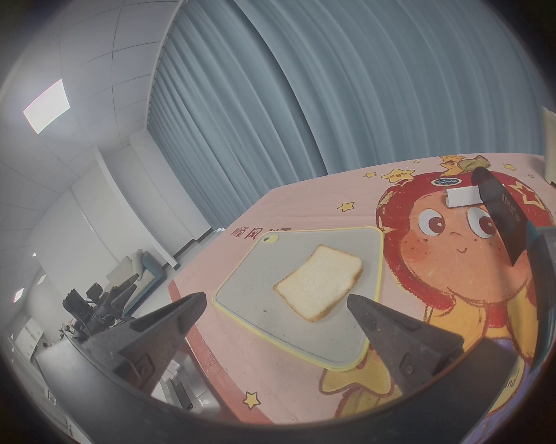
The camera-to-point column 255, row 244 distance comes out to 335 mm.
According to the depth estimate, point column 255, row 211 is 546 mm from the camera.
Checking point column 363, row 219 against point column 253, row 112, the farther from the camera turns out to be point column 253, row 112.
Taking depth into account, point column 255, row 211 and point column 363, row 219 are 387 mm apart.
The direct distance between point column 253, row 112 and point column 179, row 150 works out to 1714 mm.
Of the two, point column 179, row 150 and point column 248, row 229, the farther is point column 179, row 150.
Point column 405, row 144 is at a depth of 608 mm.
